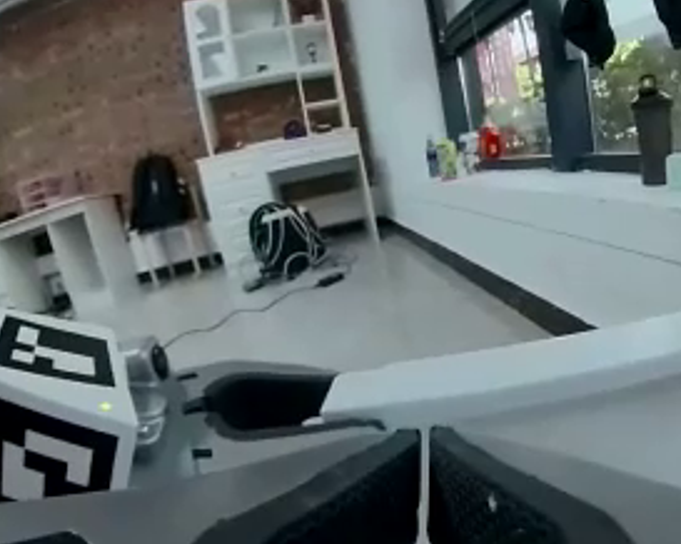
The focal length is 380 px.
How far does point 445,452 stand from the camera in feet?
0.310

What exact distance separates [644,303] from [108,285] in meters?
2.881

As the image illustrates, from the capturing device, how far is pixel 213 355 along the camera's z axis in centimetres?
129.8

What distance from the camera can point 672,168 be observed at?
0.519 meters

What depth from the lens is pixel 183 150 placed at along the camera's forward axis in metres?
2.741

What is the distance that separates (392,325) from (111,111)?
2.756m

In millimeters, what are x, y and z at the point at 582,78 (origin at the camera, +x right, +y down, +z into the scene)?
(702, -586, 890)

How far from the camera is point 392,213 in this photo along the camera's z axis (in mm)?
2537

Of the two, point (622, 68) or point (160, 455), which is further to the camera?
point (622, 68)

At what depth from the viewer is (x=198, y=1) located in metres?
2.233

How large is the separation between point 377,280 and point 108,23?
287.4cm

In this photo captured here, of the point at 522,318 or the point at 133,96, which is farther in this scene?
the point at 133,96

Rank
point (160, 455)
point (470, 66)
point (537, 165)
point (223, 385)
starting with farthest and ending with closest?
point (470, 66), point (537, 165), point (223, 385), point (160, 455)

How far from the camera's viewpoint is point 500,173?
4.432 feet

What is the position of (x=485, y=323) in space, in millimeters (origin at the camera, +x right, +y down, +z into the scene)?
(419, 155, 1046)

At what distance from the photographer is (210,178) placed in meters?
2.246

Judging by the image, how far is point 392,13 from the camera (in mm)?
1687

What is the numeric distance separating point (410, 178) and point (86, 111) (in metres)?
2.539

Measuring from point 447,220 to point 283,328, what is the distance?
0.768 metres

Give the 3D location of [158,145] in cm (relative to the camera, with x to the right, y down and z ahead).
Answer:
(-138.8, -91.1, 271.3)

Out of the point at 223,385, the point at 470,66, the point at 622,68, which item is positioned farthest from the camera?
the point at 470,66

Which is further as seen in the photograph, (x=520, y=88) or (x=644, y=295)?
(x=520, y=88)

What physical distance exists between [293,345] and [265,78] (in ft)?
6.809
